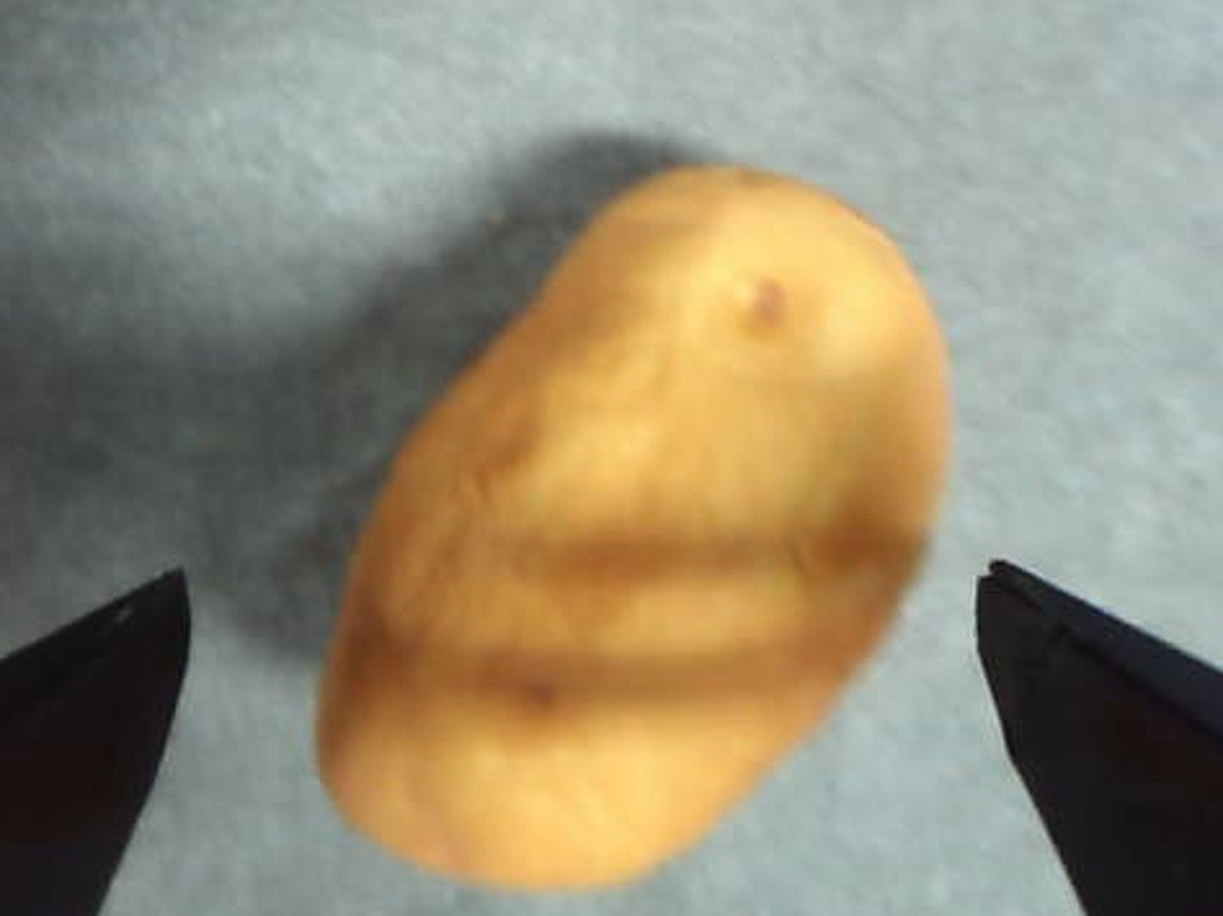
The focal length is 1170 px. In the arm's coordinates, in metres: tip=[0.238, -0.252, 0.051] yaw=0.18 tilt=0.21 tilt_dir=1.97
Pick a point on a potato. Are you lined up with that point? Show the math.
Potato: at (646, 527)
Spot straight below the gripper: (586, 607)
Gap right in the picture ~ 0.006 m
Gap up in the picture ~ 0.012 m
Picture right, in the arm's axes = (cos(yaw), sin(yaw)) = (cos(0.18), sin(0.18)) = (0.984, 0.179)
Picture up, in the arm's axes = (-sin(yaw), cos(yaw)) = (-0.179, 0.984)
Move = gap right * picture right + gap up * picture up = 0.006 * (0.984, 0.179) + 0.012 * (-0.179, 0.984) = (0.004, 0.013) m
Goal = tip + move = (0.238, -0.252) + (0.004, 0.013) = (0.242, -0.239) m
Length of the move = sqrt(0.004**2 + 0.013**2) = 0.014 m
Lined up (within 0.02 m)? 0.014 < 0.02, so yes
